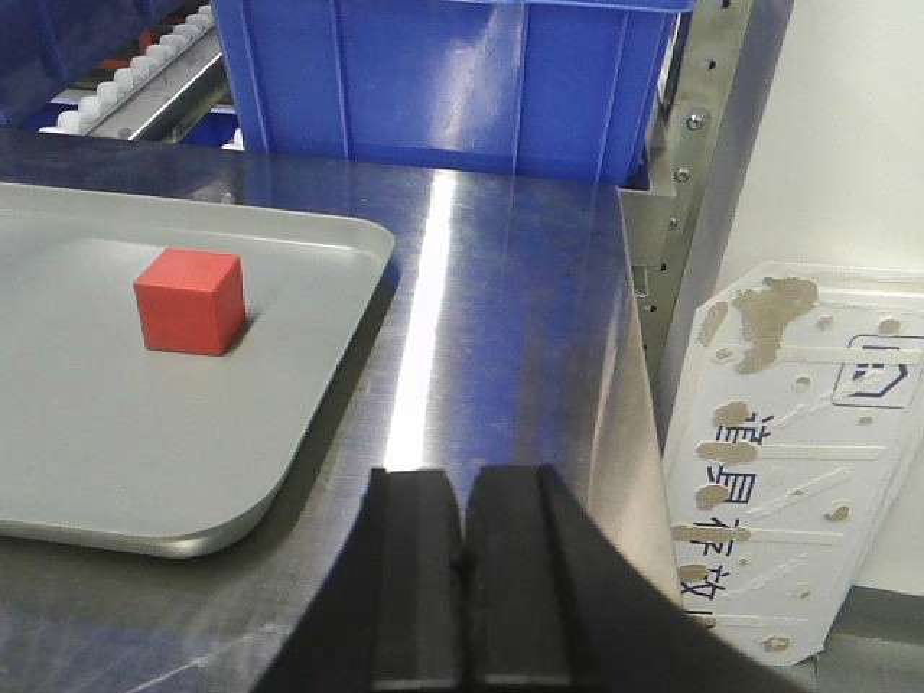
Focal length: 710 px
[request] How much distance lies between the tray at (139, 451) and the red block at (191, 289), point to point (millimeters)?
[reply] ~74mm
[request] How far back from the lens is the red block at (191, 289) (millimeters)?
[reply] Depth: 315mm.
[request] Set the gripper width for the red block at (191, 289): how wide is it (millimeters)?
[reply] Something like 47mm.
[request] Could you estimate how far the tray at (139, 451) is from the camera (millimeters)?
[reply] Its depth is about 280mm.
